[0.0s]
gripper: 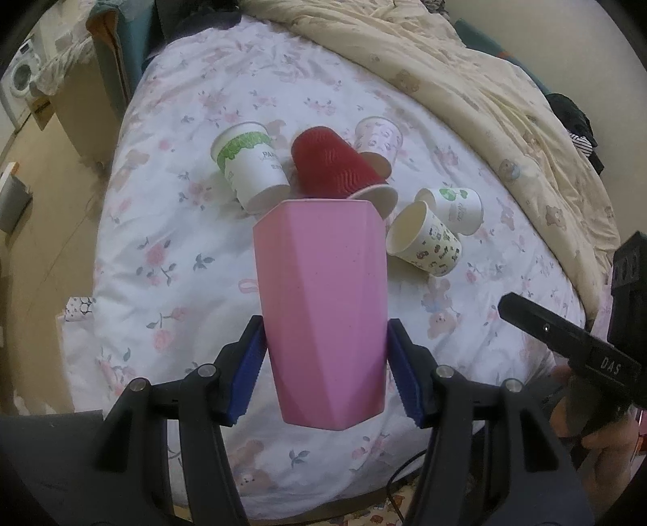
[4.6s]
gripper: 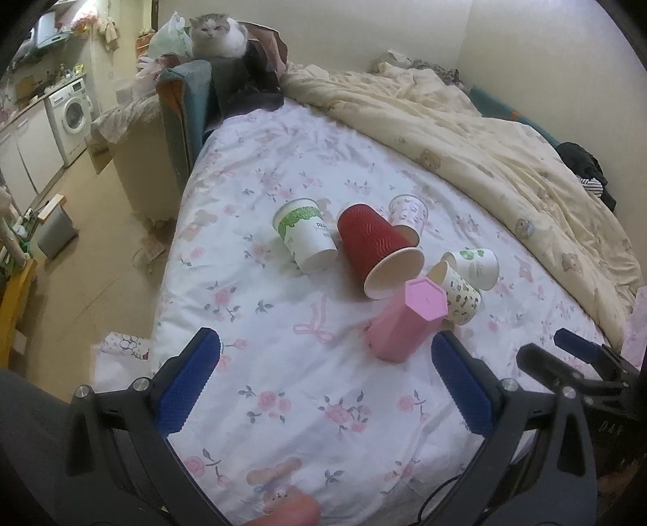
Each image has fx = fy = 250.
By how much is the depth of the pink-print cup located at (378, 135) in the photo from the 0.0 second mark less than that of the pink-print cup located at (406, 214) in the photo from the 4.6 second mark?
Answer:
78 millimetres
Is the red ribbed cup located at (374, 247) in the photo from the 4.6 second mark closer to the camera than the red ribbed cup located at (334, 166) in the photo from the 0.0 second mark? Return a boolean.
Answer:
False
